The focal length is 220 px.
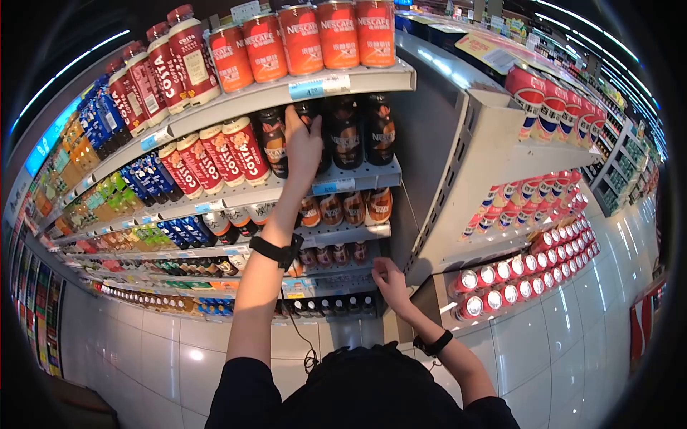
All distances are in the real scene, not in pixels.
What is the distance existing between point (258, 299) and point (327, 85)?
307mm

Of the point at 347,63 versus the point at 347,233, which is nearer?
the point at 347,63

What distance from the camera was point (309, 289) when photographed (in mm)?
1026

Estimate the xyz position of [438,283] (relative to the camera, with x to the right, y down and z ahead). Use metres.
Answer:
(0.332, 0.223, 0.650)

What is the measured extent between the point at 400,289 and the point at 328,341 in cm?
115.8

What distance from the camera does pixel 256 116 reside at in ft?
1.128

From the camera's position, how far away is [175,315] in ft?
4.213

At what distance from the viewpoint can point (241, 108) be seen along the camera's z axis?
0.897 feet

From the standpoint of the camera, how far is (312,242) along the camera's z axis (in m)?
0.595

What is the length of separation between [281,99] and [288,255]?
9.03 inches

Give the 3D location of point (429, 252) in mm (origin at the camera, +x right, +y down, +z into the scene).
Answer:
(205, 83, 458)

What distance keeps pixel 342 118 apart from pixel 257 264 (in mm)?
264

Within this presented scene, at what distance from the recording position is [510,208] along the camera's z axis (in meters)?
0.415

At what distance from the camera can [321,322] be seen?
136.7 centimetres

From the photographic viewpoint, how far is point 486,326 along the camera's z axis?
4.000 feet

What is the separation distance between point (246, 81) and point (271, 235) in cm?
23.4

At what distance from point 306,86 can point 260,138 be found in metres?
0.157

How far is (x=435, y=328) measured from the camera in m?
0.369

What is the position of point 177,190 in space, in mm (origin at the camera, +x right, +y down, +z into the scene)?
(-386, -60, 427)
